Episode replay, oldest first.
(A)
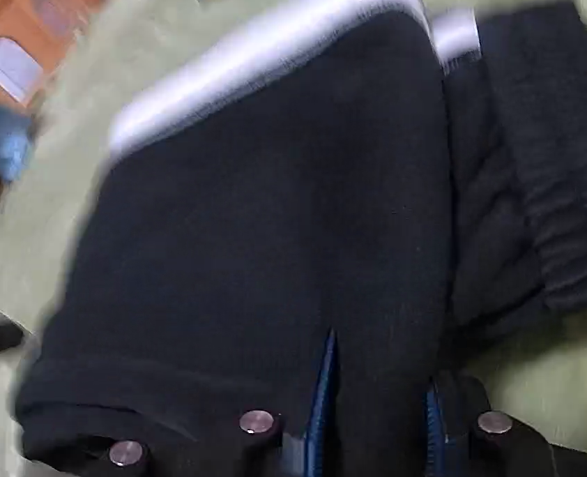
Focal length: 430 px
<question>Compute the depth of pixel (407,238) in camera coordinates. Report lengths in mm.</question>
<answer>154</answer>
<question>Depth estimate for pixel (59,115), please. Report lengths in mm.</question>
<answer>766</answer>
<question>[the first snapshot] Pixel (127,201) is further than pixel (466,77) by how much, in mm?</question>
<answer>84</answer>
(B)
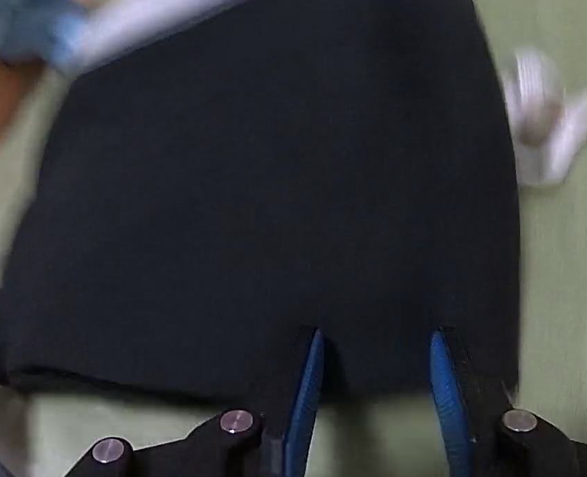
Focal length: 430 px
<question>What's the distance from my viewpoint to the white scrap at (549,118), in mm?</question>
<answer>151</answer>
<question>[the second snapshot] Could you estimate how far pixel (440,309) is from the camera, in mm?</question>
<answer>130</answer>
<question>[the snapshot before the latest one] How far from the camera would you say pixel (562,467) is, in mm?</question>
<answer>59</answer>
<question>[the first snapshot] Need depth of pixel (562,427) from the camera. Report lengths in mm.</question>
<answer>127</answer>
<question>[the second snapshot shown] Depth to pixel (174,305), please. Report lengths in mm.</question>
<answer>171</answer>
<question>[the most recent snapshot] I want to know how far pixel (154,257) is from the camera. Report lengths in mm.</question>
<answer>187</answer>
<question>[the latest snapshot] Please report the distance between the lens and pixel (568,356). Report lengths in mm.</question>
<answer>116</answer>
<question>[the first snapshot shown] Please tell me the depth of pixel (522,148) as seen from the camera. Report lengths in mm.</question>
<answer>133</answer>
